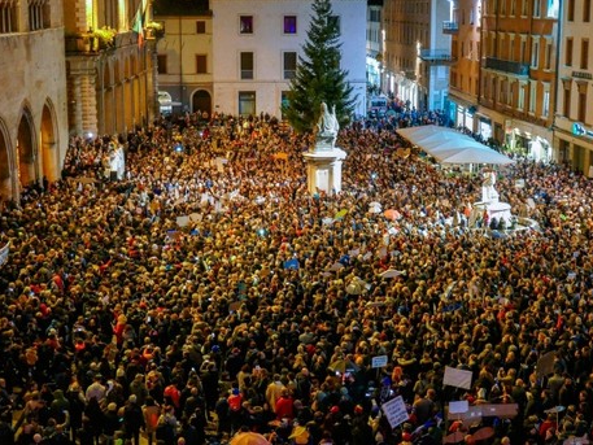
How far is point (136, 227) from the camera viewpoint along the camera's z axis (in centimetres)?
3214

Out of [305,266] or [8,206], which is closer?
[305,266]

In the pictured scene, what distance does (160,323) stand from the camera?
20.8 meters

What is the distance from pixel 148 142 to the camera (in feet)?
181

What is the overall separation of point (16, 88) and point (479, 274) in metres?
19.3

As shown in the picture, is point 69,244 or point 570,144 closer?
point 69,244

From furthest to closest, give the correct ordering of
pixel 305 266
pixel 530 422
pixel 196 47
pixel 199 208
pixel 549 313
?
1. pixel 196 47
2. pixel 199 208
3. pixel 305 266
4. pixel 549 313
5. pixel 530 422

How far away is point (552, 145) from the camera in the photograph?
54.6 meters

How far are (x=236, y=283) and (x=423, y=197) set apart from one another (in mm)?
13933

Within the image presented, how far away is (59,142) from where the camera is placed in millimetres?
44841

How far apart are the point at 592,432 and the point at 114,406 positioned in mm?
7174

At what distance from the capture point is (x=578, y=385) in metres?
18.5

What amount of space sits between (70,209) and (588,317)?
16.8 m

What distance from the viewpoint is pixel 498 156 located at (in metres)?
42.0

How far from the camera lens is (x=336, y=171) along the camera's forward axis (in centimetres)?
4136

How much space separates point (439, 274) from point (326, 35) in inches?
1806

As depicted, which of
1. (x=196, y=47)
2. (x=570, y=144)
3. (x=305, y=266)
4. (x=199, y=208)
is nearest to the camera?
(x=305, y=266)

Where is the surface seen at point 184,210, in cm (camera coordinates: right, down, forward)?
(-351, -37, 3478)

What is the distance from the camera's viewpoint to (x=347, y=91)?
6816cm

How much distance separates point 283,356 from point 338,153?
22.7 metres

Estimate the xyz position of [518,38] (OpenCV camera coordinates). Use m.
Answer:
(12.19, -10.12, 60.51)

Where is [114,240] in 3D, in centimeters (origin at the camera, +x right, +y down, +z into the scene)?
(-482, 48, 2933)

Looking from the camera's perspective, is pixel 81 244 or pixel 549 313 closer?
pixel 549 313
